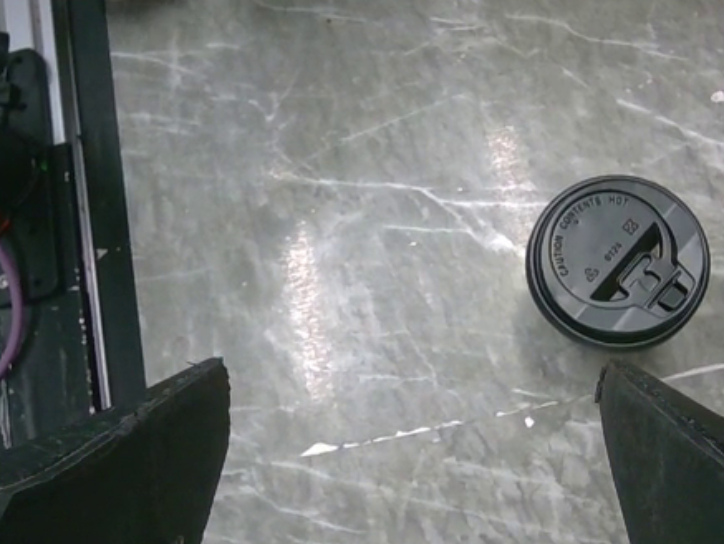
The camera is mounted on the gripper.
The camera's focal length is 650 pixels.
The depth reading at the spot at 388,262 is 0.454 m.
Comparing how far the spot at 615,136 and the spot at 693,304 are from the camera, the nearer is the spot at 693,304.
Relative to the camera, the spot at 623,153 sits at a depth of 0.434 m.
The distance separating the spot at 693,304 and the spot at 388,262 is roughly 0.211 m.
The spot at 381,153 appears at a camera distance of 0.472 m.
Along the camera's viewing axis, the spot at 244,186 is 0.490 m out.
